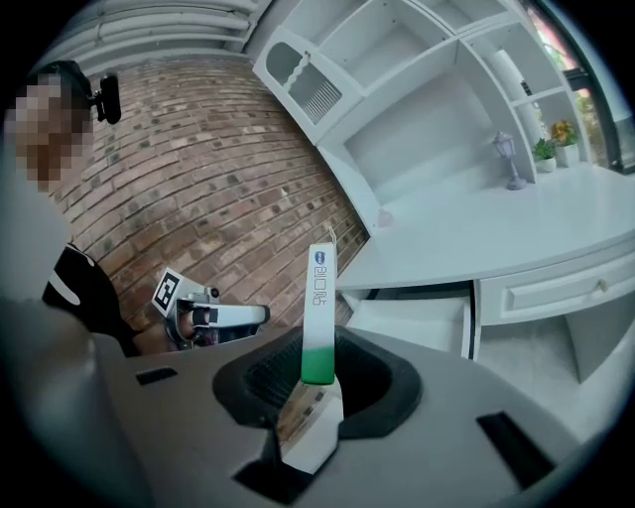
Along the camera's viewing axis, the point at (437, 250) is 32.2 centimeters out.
As for the box at (320, 308) and the open drawer at (412, 322), the farther away is the open drawer.
The distance from the camera to the point at (323, 222) is 71.6 centimeters.
Of the point at (359, 145) and the point at (201, 311), the camera is farther from the point at (359, 145).
The distance of the open drawer at (412, 322) from the point at (359, 145) is about 89.1 centimeters.
From where the picture was taken, the point at (400, 272) is about 34.8 centimeters away.
The point at (395, 335) is at a depth of 40.4 centimeters.
